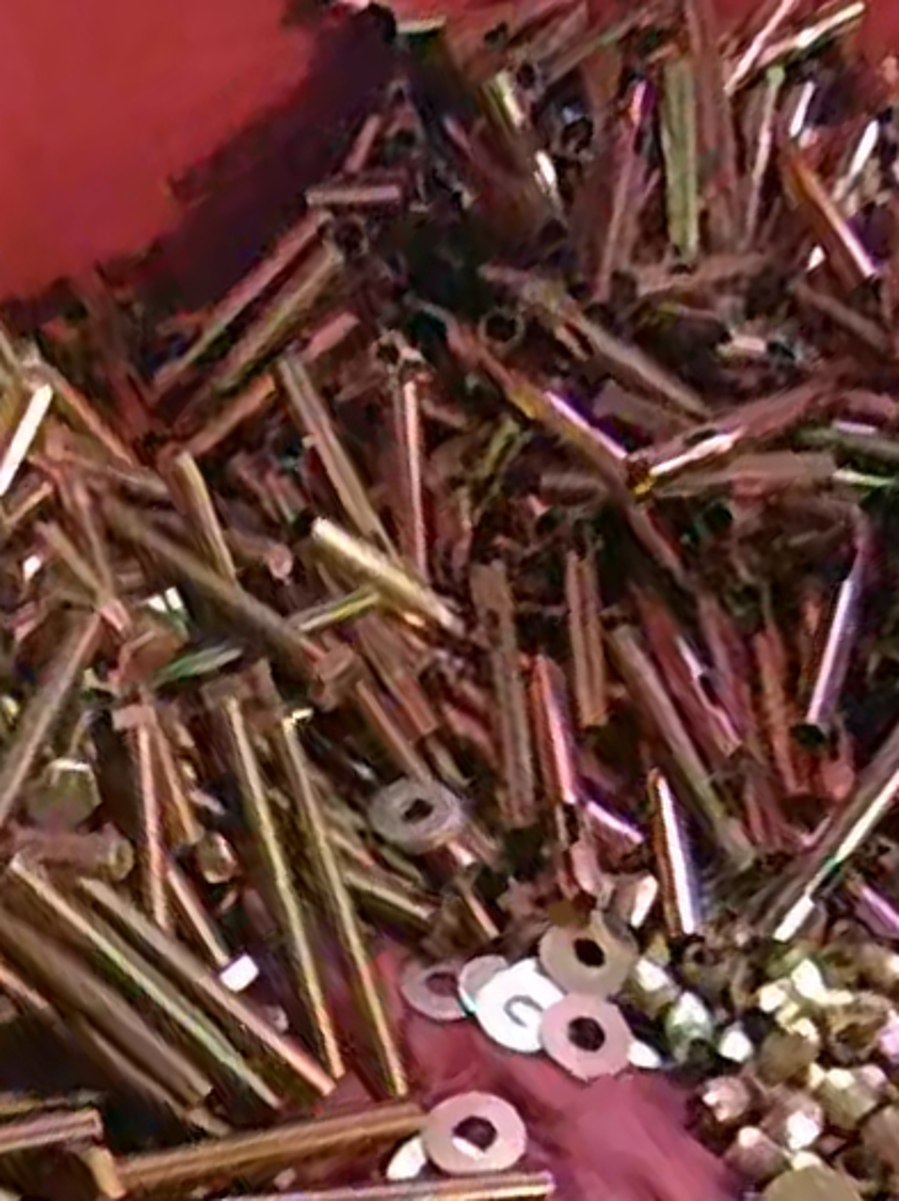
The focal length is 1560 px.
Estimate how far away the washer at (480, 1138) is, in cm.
38.0
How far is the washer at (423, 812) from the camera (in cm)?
43.8
